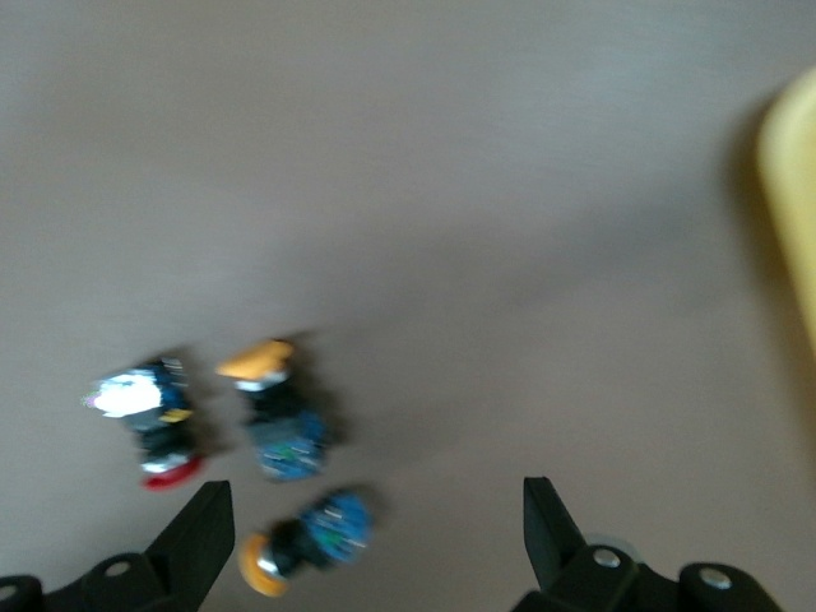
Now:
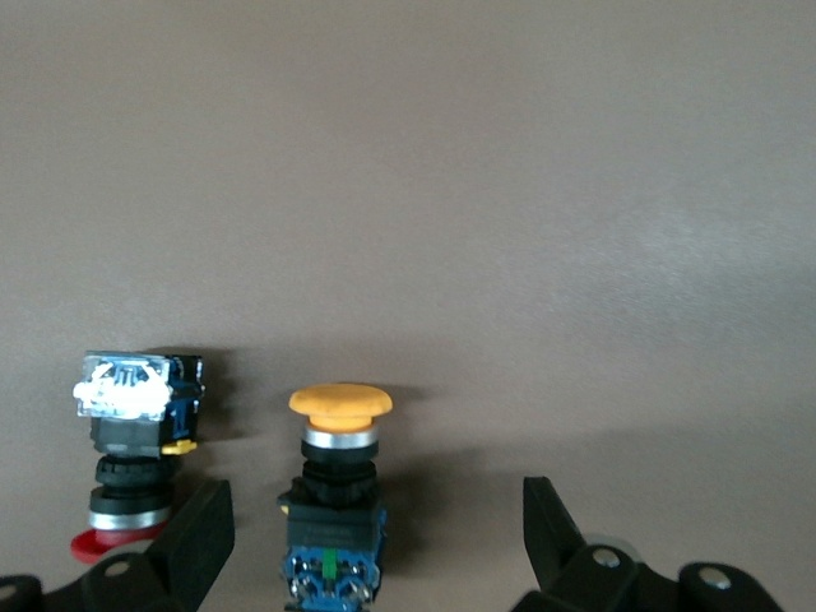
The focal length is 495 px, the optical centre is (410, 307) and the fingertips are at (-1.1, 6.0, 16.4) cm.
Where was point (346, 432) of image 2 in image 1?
[268, 377]
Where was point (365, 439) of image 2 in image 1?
[281, 376]
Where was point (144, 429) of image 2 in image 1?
[154, 413]
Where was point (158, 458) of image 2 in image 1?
[171, 426]
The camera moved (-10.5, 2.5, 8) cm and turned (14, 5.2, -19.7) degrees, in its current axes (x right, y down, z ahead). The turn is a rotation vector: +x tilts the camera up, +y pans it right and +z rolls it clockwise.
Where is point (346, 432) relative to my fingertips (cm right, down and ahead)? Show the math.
In image 1: (268, 377)
Lens distortion: small
Without the rotation = (268, 377) rotated by (-14, -5.2, 19.7) degrees = (171, 443)
Parallax in x = 171 - 346 = -175 px
Pixels from centre = 171 - 410 = -239 px
Depth = (focal length · move right - pixels from centre · move ahead) / parallax = (495 · (-10.5) - (-239) · 8) / (-175) = (-5197.5 - (-1912)) / (-175) = -3285.5 / (-175) = 18.8 cm
Right of the camera = (x - centre x) · depth / focal length = (346 - 410) · 18.8 / 495 = -2.4 cm
Down from the camera = (y - centre y) · depth / focal length = (432 - 307) · 18.8 / 495 = 4.7 cm
Offset = (right, down, depth) - fingertips = (-2.4, 4.7, 18.8) - (-1.1, 6.0, 16.4) = (-1.3, -1.3, 2.4) cm
Is that point where the fingertips would close? no
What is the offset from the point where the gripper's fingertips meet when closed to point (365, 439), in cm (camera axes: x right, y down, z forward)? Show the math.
In image 1: (281, 376)
Lens distortion: small
Without the rotation = (281, 376) rotated by (-14, -5.2, 19.7) degrees = (185, 446)
Parallax in x = 185 - 365 = -180 px
Pixels from centre = 185 - 410 = -225 px
Depth = (focal length · move right - pixels from centre · move ahead) / parallax = (495 · (-10.5) - (-225) · 8) / (-180) = (-5197.5 - (-1800)) / (-180) = -3397.5 / (-180) = 18.9 cm
Right of the camera = (x - centre x) · depth / focal length = (365 - 410) · 18.9 / 495 = -1.7 cm
Down from the camera = (y - centre y) · depth / focal length = (439 - 307) · 18.9 / 495 = 5.0 cm
Offset = (right, down, depth) - fingertips = (-1.7, 5.0, 18.9) - (-1.1, 6.0, 16.4) = (-0.6, -1.0, 2.5) cm
Is that point where the fingertips would close? no
